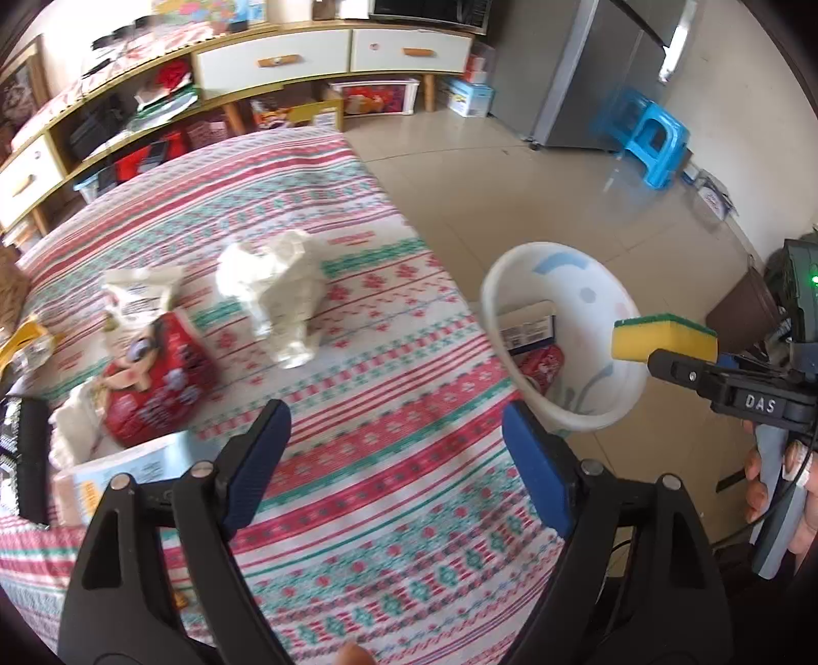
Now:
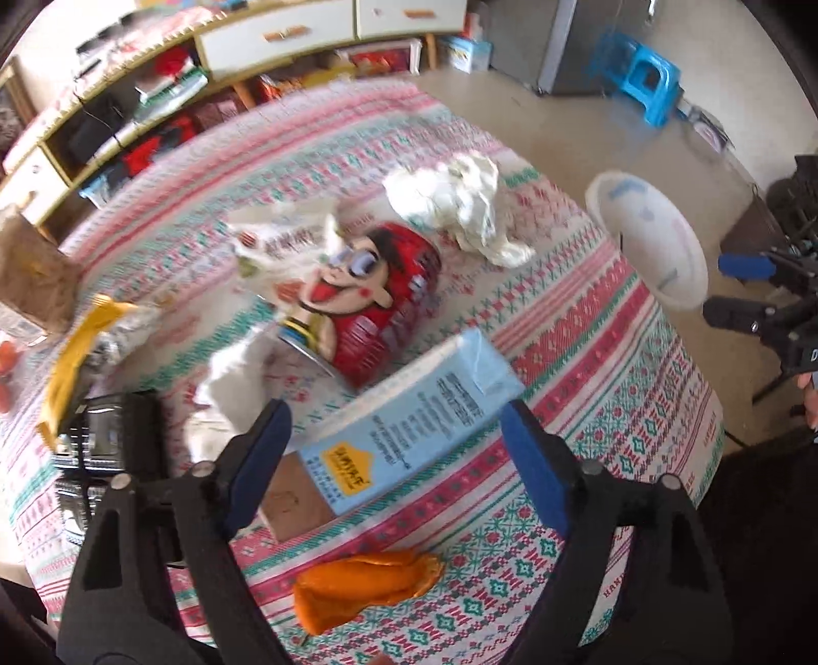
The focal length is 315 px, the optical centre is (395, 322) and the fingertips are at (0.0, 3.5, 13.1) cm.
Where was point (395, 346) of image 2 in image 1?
[156, 423]
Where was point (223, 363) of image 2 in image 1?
[70, 398]
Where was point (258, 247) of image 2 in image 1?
[119, 308]
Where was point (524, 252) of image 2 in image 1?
[304, 354]
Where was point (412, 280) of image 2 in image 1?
[168, 372]
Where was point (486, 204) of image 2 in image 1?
[257, 300]
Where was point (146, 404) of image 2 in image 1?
[41, 411]
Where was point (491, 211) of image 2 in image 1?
[262, 308]
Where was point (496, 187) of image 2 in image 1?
[277, 280]
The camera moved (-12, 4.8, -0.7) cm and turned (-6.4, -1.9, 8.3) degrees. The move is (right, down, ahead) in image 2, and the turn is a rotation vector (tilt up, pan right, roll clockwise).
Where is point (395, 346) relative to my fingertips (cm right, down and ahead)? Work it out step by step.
Match in image 1: (156, 423)
Lens distortion: too large to triangulate
Depth by eye ≈ 14.9 cm
Right of the camera = (x − centre x) × depth ÷ focal length = (395 − 395) × 14.9 ÷ 315 = 0.0 cm
Down from the camera = (y − centre y) × depth ÷ focal length = (346 − 322) × 14.9 ÷ 315 = 1.1 cm
From the fingertips = (right, down, depth) − fingertips = (0.0, 1.1, 14.9) − (0.0, 3.5, 13.1) = (0.0, -2.4, 1.8) cm
Between the fingers? no
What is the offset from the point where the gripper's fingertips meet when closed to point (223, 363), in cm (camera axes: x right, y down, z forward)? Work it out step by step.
Match in image 1: (70, 398)
Lens distortion: too large to triangulate
Depth by eye ≈ 13.9 cm
Right of the camera ≈ -8.5 cm
Down from the camera ≈ 2.0 cm
From the fingertips = (right, down, depth) − fingertips = (-8.5, 2.0, 13.9) − (0.0, 3.5, 13.1) = (-8.5, -1.5, 0.8) cm
Between the fingers? no
